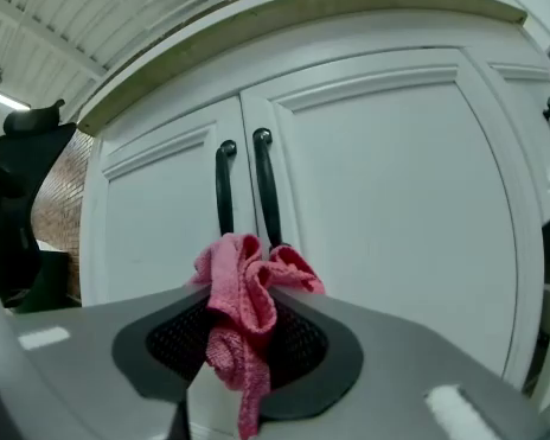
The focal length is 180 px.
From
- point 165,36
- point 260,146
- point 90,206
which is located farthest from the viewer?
point 165,36

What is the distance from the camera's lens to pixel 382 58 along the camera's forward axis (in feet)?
0.451

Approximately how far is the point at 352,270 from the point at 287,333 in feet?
0.241

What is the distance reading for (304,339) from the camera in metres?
0.076

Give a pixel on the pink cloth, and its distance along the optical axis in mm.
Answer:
(244, 304), 92 mm

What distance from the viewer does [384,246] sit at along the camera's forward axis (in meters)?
0.133

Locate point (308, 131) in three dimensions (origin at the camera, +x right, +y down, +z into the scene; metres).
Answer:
(0.033, -0.079, 0.152)

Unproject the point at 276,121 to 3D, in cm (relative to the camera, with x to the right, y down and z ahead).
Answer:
(0.4, -9.3, 15.5)

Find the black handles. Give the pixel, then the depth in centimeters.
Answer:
(225, 187), 13.8 centimeters

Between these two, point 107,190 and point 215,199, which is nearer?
point 215,199

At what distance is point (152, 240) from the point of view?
0.179 meters

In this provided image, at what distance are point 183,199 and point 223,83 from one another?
15.2cm

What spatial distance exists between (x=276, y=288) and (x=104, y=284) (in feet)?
0.877

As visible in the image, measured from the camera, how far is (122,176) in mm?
203

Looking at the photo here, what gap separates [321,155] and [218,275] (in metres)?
0.123

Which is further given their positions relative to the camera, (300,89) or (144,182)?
(144,182)

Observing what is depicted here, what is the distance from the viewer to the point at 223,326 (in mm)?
88

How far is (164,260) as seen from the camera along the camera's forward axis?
0.172 meters

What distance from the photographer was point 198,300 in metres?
0.084
